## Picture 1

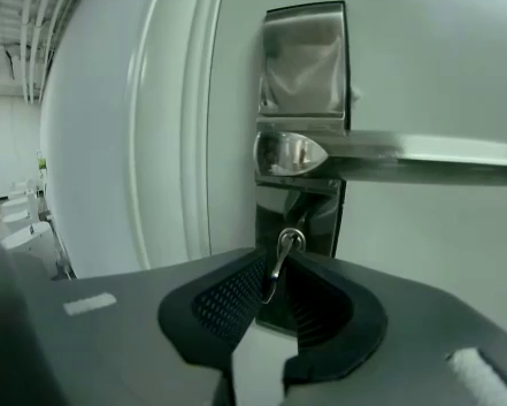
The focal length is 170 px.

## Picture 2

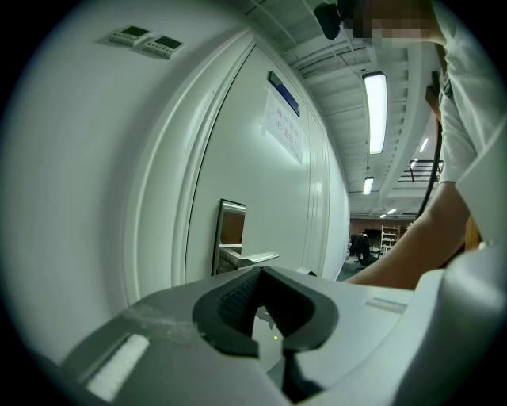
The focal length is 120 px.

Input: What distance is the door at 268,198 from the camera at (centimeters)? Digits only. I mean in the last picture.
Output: 38.2
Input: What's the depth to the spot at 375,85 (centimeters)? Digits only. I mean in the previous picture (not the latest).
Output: 8.0
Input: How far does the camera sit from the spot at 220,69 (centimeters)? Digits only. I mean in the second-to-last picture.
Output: 12.8
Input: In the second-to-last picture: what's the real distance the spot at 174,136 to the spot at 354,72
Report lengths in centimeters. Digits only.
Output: 16.9
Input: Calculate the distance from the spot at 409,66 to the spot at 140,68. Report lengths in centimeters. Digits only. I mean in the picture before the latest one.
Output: 25.8
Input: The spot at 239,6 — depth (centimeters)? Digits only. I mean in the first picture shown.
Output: 10.0
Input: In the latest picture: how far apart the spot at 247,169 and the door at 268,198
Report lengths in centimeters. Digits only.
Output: 12.0
